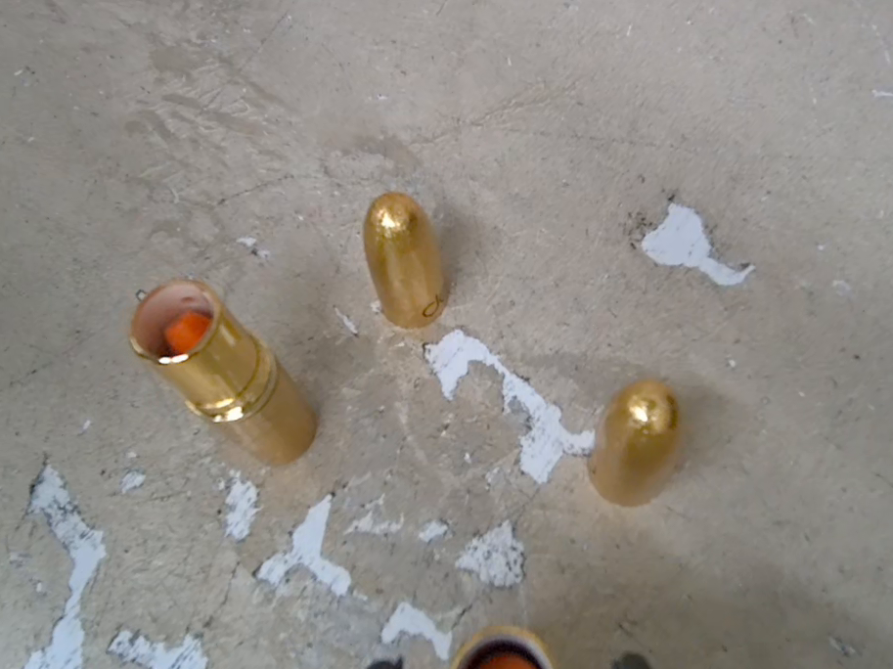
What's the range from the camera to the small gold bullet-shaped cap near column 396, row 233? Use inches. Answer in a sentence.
The distance between the lens and the small gold bullet-shaped cap near column 396, row 233 is 6.0 inches.
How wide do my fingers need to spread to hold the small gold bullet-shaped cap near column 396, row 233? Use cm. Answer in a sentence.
The small gold bullet-shaped cap near column 396, row 233 measures 1.8 centimetres across.
